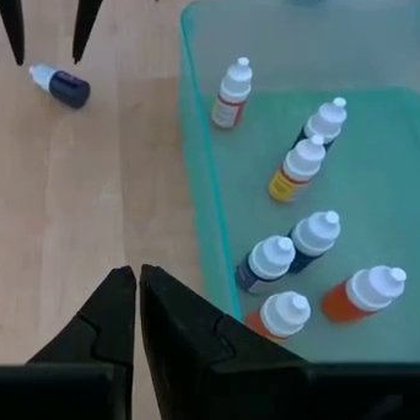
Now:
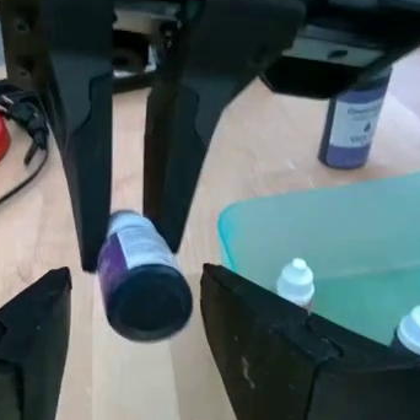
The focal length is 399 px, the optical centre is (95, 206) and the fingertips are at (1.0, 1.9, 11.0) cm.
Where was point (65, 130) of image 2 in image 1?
out of view
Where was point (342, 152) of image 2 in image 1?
out of view
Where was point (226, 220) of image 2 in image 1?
[189, 14]
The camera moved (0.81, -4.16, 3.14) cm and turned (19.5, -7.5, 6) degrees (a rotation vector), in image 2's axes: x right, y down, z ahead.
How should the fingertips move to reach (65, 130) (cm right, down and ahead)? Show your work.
Match in image 1: out of view, so can't triangulate
Depth ~ 11.3 cm
Right of the camera = (x - centre x) * depth / focal length = (65 - 95) * 11.3 / 399 = -0.8 cm
Down from the camera = (y - centre y) * depth / focal length = (130 - 206) * 11.3 / 399 = -2.2 cm
Offset = (right, down, depth) - fingertips = (-0.8, -2.2, 11.3) - (1.0, 1.9, 11.0) = (-1.8, -4.1, 0.3) cm
Between the fingers? no
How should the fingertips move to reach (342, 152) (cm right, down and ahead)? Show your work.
Match in image 1: out of view, so can't triangulate
Depth ~ 29.3 cm
Right of the camera ~ 18.3 cm
Down from the camera ~ -4.0 cm
Offset = (right, down, depth) - fingertips = (18.3, -4.0, 29.3) - (1.0, 1.9, 11.0) = (17.3, -5.9, 18.3) cm
Between the fingers? no
